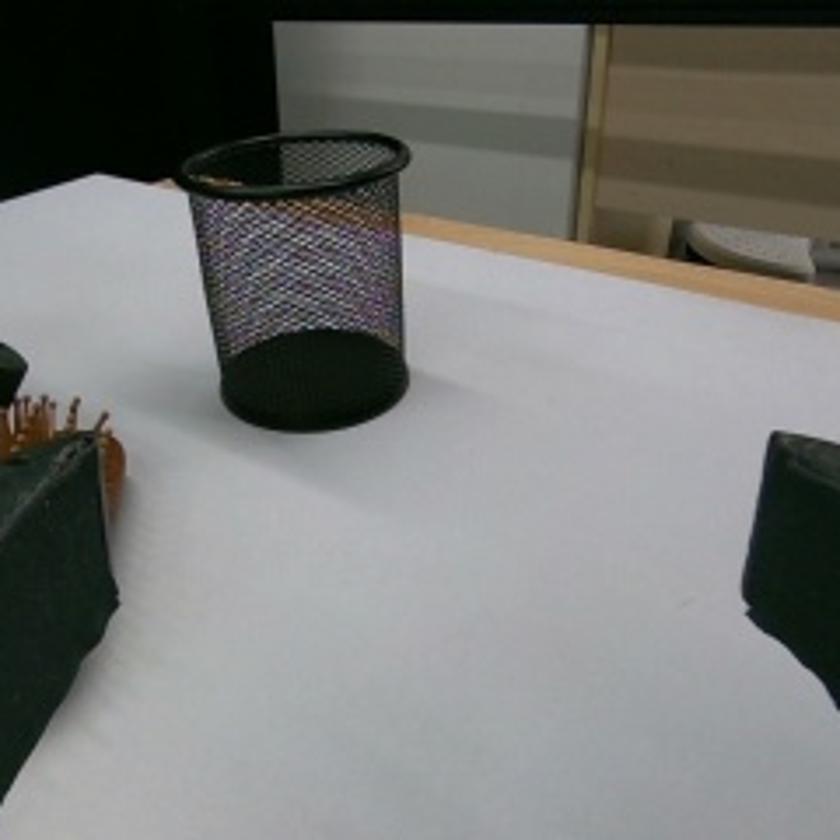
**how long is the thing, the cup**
12.6 centimeters.

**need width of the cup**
7.6 centimeters.

